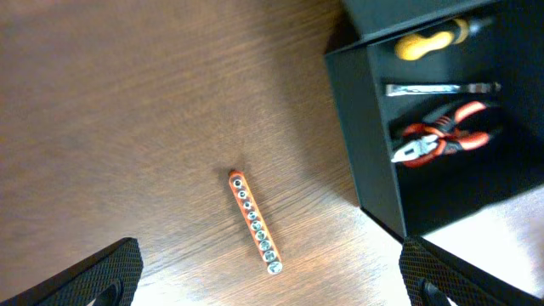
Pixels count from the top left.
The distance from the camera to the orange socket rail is 293 mm.
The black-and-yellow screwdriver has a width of 21 mm.
